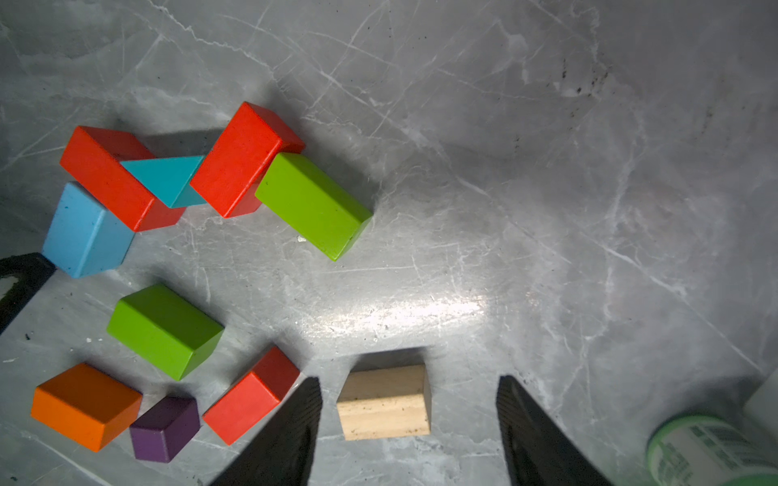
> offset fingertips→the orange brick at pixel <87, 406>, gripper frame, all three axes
left by 24.6 cm, then down by 11.8 cm, then forward by 7.3 cm
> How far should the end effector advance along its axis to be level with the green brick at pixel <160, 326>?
~7.9 cm
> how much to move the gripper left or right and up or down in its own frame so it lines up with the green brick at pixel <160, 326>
left by 16.4 cm, then down by 4.7 cm
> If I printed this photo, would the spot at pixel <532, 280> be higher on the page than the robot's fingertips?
yes
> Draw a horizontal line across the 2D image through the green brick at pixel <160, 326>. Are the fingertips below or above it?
below
